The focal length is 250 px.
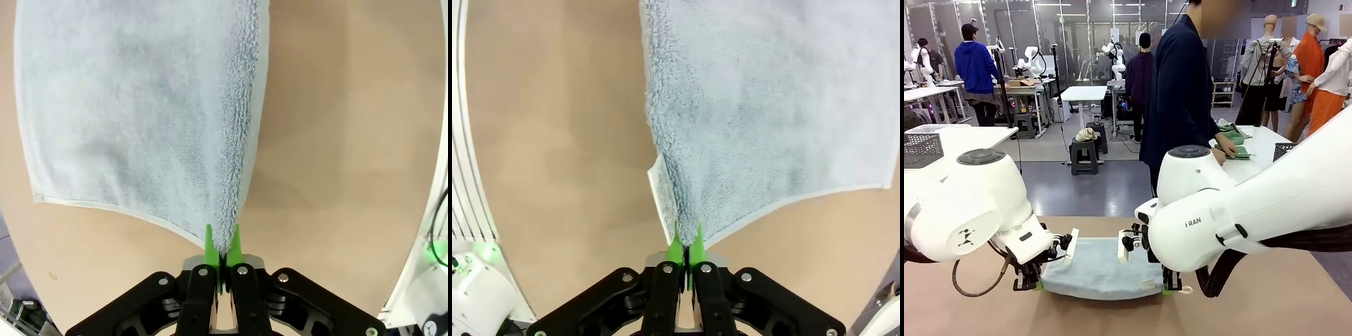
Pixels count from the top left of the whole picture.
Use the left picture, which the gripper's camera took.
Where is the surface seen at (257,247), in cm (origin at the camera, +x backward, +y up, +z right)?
(-23.7, -7.2, 3.3)

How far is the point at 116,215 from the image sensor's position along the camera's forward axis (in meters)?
0.258

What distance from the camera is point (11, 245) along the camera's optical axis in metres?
1.844

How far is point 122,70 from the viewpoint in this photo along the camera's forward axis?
0.202 metres

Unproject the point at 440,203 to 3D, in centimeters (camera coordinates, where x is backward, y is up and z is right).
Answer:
(-31.0, -5.2, 36.4)

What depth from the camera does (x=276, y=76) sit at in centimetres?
18.3

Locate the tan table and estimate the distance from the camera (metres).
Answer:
(336,139), 0.190 metres

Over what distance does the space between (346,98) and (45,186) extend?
34.5 cm

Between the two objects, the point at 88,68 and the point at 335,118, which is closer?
the point at 335,118

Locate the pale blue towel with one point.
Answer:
(133, 120)

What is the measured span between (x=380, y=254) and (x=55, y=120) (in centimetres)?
37.3

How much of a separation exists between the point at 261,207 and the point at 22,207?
34.6cm

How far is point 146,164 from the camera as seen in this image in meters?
0.228

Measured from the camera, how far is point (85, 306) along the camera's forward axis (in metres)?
0.346

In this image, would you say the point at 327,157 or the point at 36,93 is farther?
the point at 36,93

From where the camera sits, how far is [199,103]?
0.656ft

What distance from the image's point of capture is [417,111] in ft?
0.546

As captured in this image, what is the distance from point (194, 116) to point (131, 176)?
0.089 m

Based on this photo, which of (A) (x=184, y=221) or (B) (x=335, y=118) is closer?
(B) (x=335, y=118)
